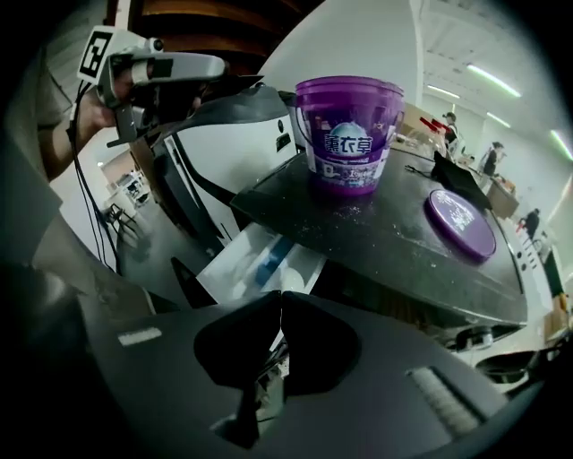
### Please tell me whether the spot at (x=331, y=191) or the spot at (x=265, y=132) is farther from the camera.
spot at (x=265, y=132)

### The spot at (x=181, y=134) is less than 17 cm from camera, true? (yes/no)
no

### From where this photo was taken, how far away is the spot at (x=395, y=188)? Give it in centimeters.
21.0

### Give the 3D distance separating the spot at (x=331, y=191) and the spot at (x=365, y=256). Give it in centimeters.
12.4

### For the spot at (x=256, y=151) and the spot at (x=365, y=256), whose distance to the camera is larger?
spot at (x=256, y=151)

